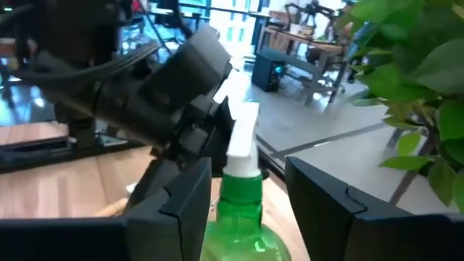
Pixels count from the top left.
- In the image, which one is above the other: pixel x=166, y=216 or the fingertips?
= the fingertips
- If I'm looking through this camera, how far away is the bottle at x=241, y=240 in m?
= 0.154
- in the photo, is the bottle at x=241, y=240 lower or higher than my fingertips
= lower
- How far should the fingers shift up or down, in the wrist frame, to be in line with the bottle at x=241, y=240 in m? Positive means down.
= 0.068
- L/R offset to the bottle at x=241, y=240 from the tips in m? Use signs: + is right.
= -0.004
